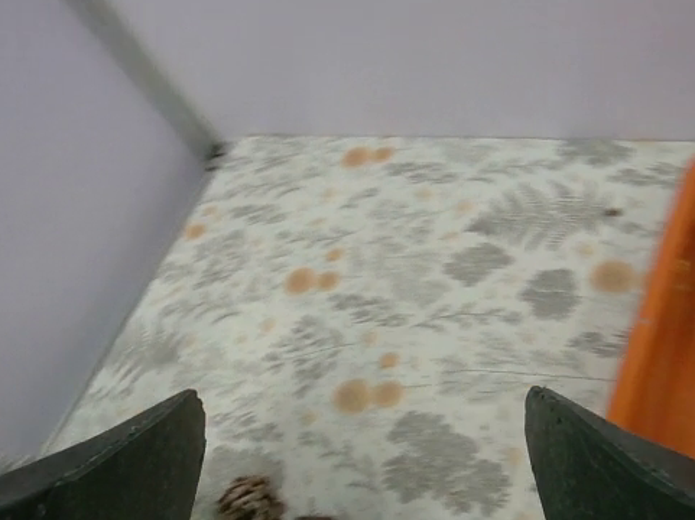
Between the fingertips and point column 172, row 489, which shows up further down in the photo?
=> point column 172, row 489
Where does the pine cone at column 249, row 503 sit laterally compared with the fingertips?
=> 6.4 centimeters to the left
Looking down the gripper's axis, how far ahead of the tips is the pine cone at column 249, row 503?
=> 4.8 centimeters
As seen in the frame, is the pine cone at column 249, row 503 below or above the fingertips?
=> below
